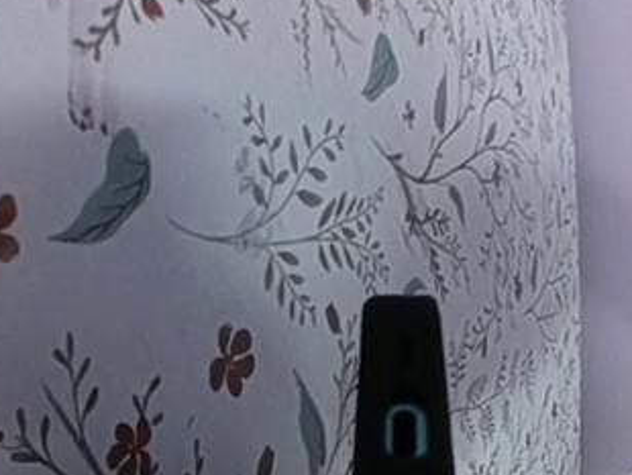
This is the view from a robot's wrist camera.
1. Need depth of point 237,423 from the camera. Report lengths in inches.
6.0 inches
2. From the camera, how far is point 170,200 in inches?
5.4 inches
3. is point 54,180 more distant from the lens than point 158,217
no
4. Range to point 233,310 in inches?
6.1 inches
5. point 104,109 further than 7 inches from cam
no
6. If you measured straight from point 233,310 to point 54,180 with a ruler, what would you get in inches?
2.2 inches
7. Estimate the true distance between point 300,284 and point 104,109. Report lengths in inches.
3.0 inches
